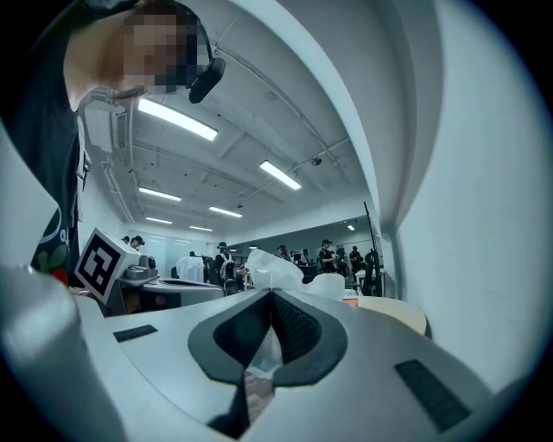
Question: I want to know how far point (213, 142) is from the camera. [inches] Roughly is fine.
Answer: About 91 inches.

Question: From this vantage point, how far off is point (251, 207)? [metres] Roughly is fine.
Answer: The depth is 5.65 metres.

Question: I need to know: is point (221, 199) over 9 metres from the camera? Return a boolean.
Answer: false

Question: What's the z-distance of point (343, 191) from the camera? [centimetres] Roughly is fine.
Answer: 352 centimetres, roughly.

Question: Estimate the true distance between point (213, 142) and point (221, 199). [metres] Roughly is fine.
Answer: I get 2.88 metres.

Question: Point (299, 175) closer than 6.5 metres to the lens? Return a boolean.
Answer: true

